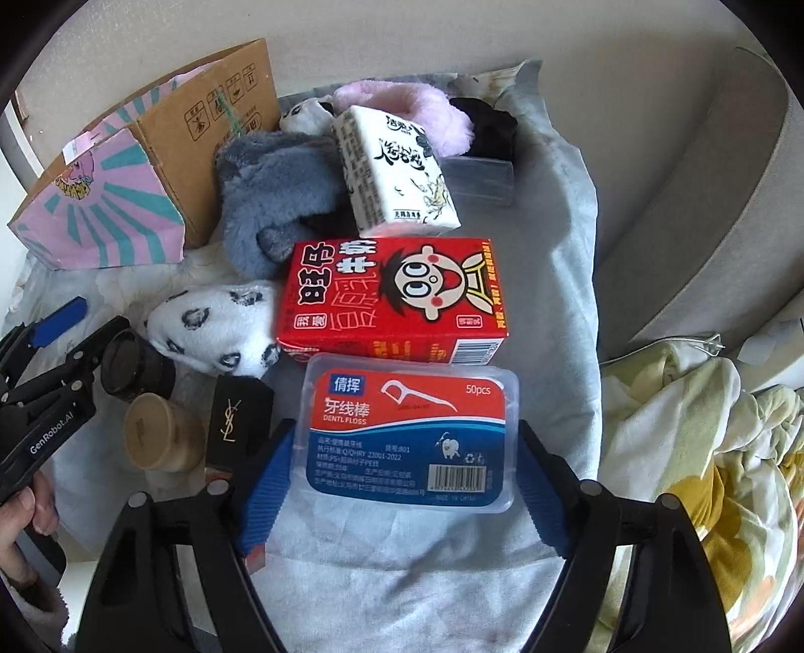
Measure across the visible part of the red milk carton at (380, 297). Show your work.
Actual span ≈ 8.9 cm
Edges: (282, 294), (503, 302)
Apparent span = √((503 - 282)² + (302 - 294)²) = 221 px
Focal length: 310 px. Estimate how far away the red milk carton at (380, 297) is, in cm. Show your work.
Depth = focal length × actual span / apparent span = 310 × 8.9 / 221 = 12.5 cm
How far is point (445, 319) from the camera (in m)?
0.114
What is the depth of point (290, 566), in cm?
10.3
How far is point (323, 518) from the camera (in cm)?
11.4
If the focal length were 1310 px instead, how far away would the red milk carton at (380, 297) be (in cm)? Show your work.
Depth = focal length × actual span / apparent span = 1310 × 8.9 / 221 = 52.8 cm
